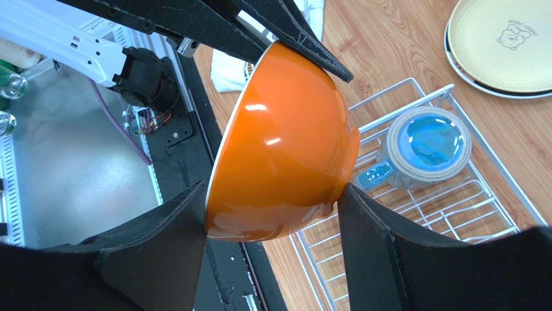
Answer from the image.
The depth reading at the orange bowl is 11.4 cm.
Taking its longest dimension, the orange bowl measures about 9.0 cm.
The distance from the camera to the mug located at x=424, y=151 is 29.7 cm.
